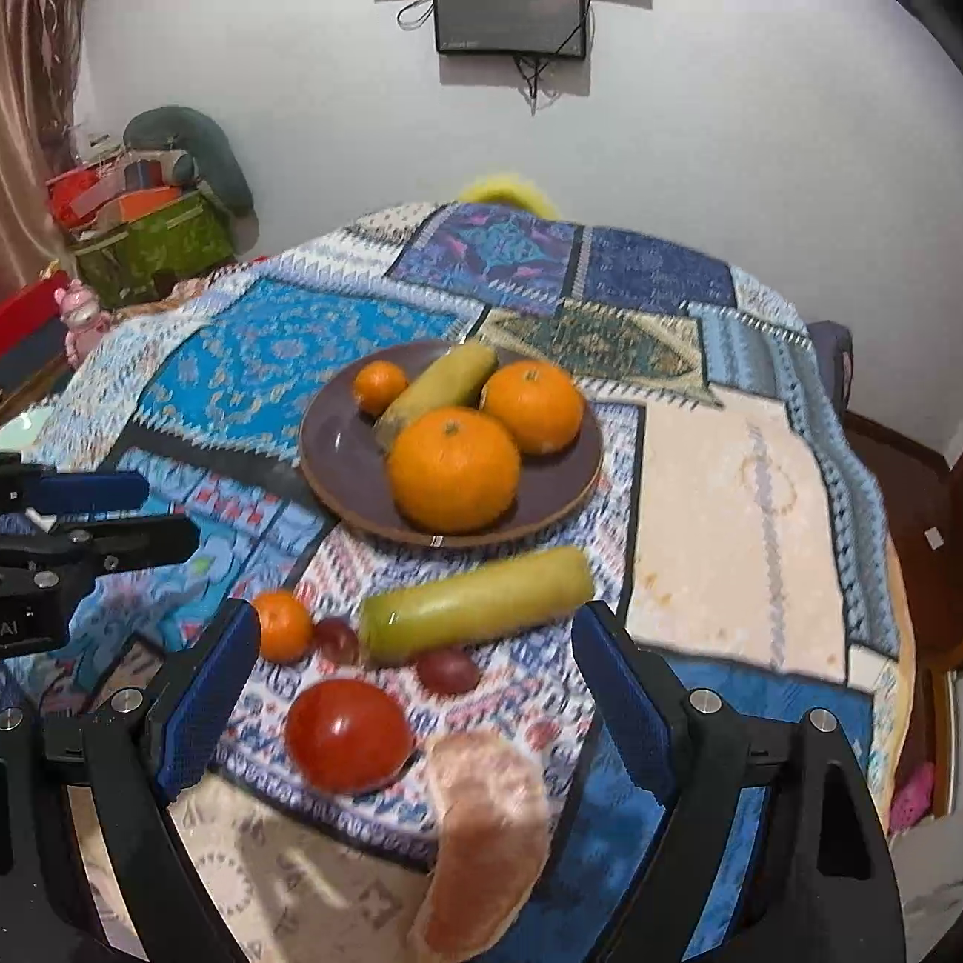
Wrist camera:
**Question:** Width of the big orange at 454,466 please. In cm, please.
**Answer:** The real-world width of the big orange at 454,466 is close to 6.6 centimeters.

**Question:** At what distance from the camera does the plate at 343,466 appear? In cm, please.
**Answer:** The distance from the camera to the plate at 343,466 is 28.1 centimeters.

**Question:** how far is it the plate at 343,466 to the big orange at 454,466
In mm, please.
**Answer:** The real-world distance between the plate at 343,466 and the big orange at 454,466 is approximately 91 millimeters.

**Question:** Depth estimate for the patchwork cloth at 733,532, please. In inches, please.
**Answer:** From the lens, the patchwork cloth at 733,532 is about 9.5 inches away.

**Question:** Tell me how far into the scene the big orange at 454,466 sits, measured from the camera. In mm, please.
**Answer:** The big orange at 454,466 has a depth from the camera of 215 millimeters.

